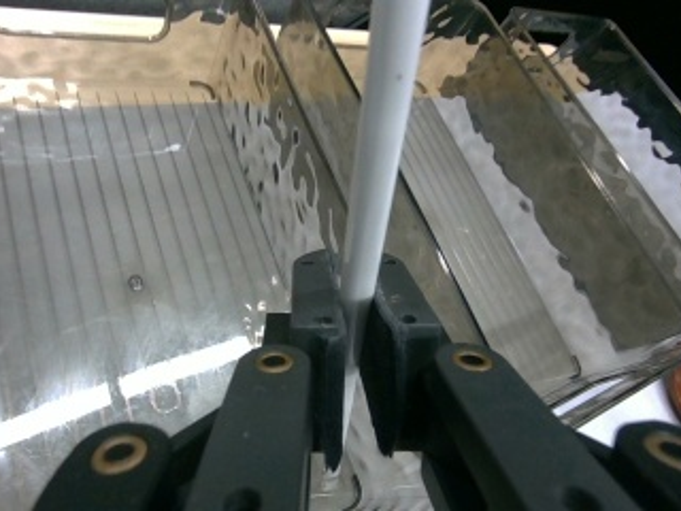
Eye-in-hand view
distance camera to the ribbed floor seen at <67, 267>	19.8 cm
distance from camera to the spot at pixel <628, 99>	44.2 cm
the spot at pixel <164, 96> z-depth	26.6 cm
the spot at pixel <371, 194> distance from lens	7.7 cm
